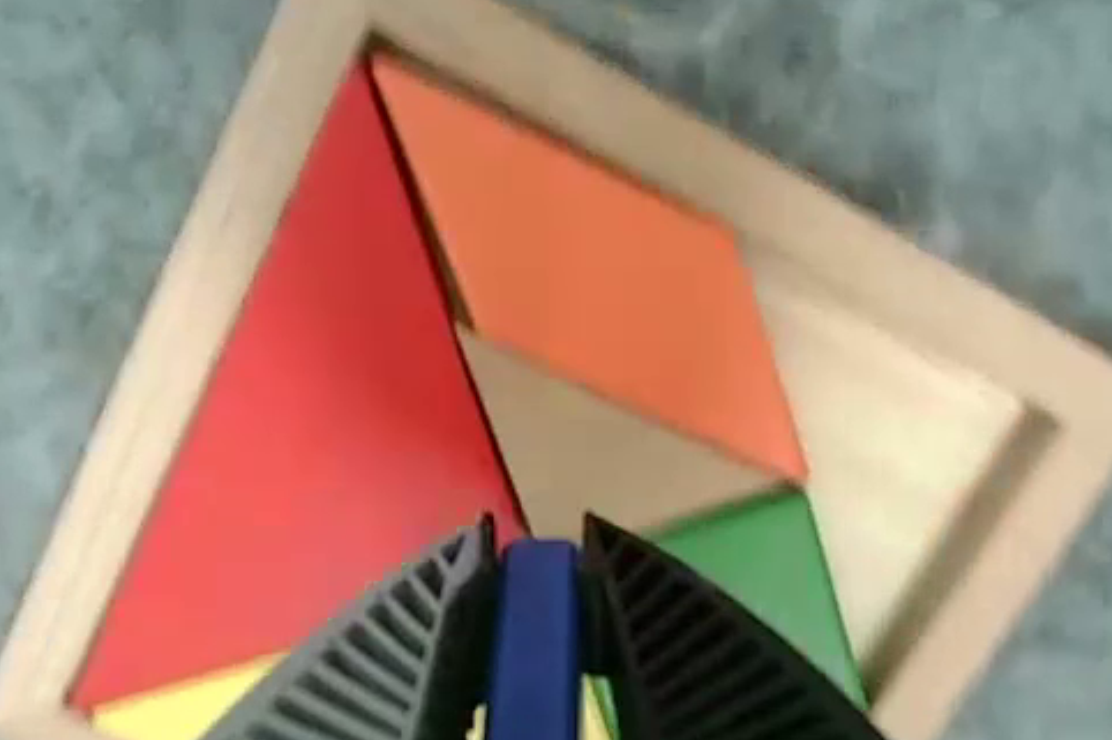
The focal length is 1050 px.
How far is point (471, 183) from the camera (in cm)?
12.1
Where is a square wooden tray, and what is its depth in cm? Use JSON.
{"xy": [185, 300], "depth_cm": 12.5}
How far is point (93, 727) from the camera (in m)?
0.142
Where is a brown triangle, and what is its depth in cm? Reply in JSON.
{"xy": [603, 462], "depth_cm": 13.2}
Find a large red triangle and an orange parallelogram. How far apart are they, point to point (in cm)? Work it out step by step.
Large red triangle: at (326, 439), depth ≈ 13.0 cm
Orange parallelogram: at (603, 277), depth ≈ 12.4 cm
Gap across the image ≈ 3.9 cm
Depth gap = 13.0 - 12.4 = 0.6 cm
Distance = sqrt(gap across the image^2 + depth gap^2) = sqrt(3.9^2 + 0.6^2) = 3.9 cm
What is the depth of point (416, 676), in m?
0.097
